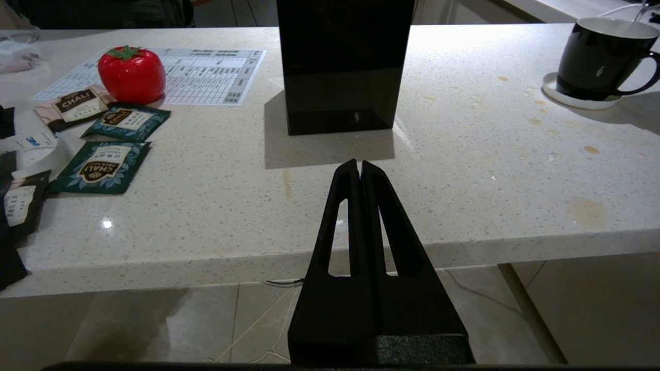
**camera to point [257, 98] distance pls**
Point [257, 98] sits 484 millimetres from the camera.

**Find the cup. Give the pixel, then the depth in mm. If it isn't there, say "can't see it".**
[598, 56], 437 millimetres

